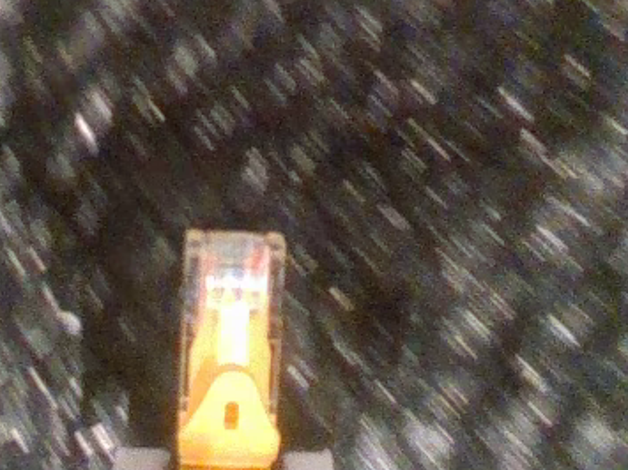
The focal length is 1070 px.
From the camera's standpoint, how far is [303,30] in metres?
0.14

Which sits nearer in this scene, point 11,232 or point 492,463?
point 11,232

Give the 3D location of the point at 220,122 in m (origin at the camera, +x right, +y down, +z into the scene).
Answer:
(-0.012, -0.015, 0.139)

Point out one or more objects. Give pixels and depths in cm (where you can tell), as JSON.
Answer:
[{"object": "clear plug", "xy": [230, 297]}, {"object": "black foam mat", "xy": [506, 174], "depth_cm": 14.8}]

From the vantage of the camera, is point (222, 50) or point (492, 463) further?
point (492, 463)

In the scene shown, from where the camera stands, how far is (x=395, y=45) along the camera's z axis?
0.14m

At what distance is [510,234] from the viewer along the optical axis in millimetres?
152

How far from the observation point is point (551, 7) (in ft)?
0.46

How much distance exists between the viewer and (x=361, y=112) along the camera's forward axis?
0.14 meters

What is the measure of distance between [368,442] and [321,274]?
29 mm

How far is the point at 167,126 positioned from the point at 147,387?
0.129ft

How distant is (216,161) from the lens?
0.14 metres

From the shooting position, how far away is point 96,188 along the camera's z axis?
14.0 centimetres

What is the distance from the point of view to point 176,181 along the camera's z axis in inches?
5.55

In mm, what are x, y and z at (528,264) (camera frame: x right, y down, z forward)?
(30, 4, 154)

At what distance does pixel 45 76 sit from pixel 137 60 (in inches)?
0.46
